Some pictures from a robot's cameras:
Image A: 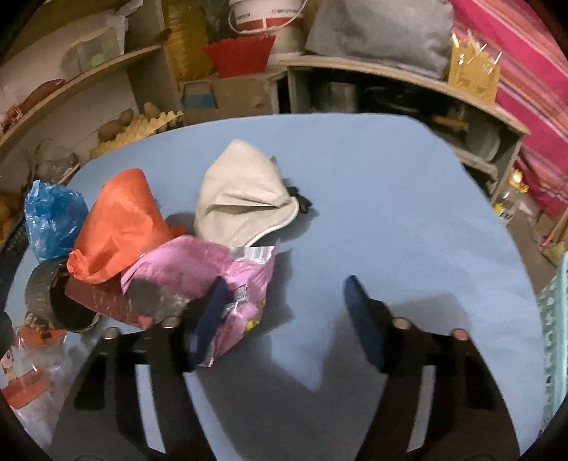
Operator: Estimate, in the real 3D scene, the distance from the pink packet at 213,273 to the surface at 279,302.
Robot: Approx. 0.047 meters
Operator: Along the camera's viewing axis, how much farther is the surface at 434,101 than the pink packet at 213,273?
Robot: Approx. 0.415 meters
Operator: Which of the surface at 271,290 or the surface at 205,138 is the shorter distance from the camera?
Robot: The surface at 271,290
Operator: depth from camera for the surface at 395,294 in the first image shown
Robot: Approx. 0.123 meters
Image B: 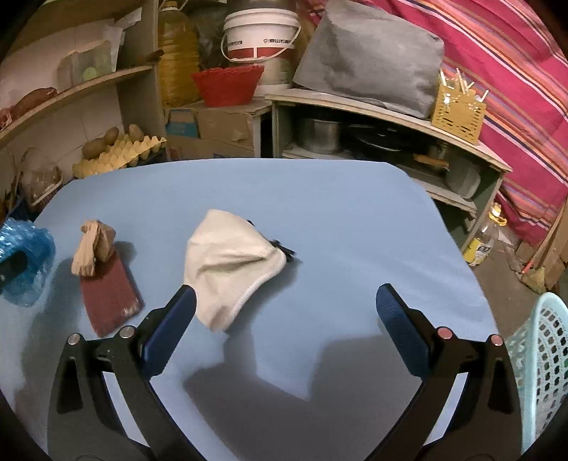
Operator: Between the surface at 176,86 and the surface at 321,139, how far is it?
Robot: Approx. 0.559 meters
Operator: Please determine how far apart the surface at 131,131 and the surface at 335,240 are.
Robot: Approx. 0.723 meters
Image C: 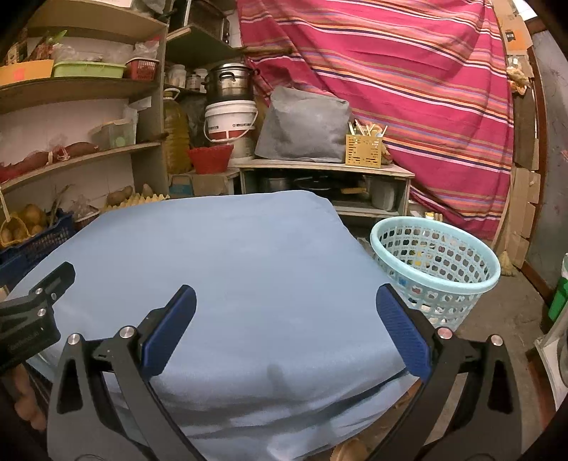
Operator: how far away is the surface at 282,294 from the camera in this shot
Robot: Approx. 0.243 meters
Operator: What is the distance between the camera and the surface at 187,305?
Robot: Approx. 0.096 meters
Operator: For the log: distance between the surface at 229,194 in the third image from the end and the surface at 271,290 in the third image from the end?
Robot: Approx. 0.077 meters
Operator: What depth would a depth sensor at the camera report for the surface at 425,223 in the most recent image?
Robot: Approx. 0.398 meters
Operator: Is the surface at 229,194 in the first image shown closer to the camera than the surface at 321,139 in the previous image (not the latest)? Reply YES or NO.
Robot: YES
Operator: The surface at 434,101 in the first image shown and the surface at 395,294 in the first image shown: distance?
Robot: Approx. 0.756 meters
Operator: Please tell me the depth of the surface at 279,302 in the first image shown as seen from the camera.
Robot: Approx. 0.129 meters
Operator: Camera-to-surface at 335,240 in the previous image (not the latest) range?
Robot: Approx. 0.209 meters
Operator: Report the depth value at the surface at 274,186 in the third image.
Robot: Approx. 1.041 meters
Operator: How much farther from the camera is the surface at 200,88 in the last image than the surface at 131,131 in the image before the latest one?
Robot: 0.578 meters
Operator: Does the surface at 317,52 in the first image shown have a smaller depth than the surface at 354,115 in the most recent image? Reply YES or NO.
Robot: YES
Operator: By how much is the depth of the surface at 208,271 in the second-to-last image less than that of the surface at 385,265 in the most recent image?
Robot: 0.128 meters
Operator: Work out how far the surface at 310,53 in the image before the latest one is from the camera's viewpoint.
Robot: Approx. 0.592 meters
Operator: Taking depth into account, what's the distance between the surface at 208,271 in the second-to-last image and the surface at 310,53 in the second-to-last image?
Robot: Approx. 0.793 meters
